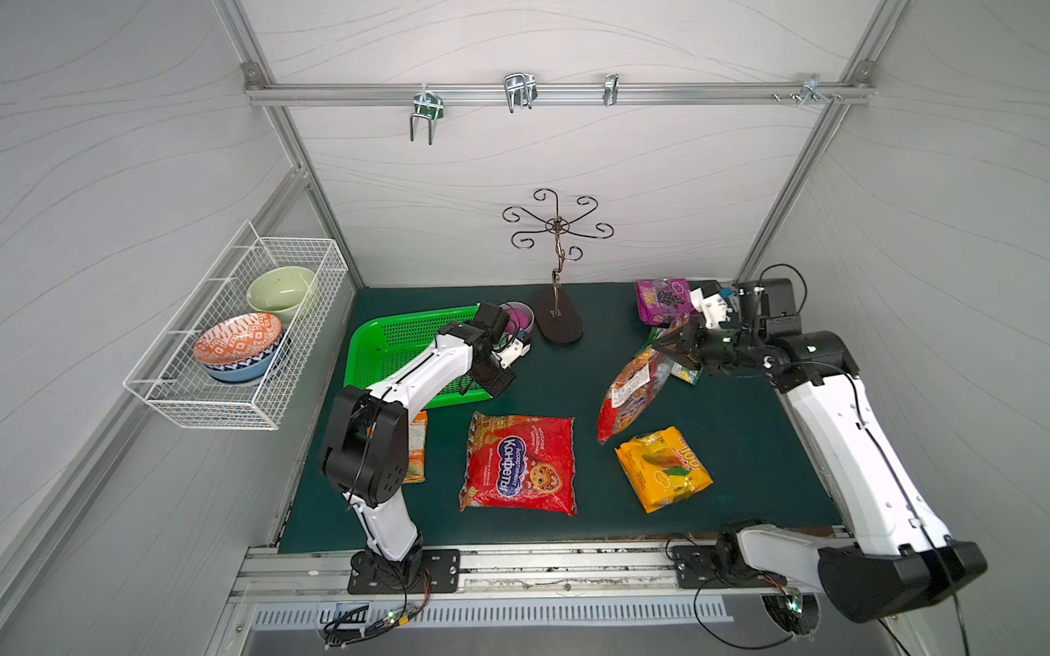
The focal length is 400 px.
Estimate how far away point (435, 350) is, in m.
0.595
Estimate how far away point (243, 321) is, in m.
0.650
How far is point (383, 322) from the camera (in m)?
1.024
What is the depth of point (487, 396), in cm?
82.0
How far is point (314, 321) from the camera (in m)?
0.703
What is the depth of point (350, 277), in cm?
120.3
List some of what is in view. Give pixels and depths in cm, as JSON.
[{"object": "blue bowl", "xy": [250, 369], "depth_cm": 58.0}, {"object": "orange patterned bowl", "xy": [231, 339], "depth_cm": 64.3}, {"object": "metal jewelry tree stand", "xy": [557, 313], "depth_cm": 114.5}]
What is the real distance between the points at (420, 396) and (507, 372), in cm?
30.8
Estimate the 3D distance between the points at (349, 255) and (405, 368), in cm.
74.0
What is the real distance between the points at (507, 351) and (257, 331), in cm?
43.9
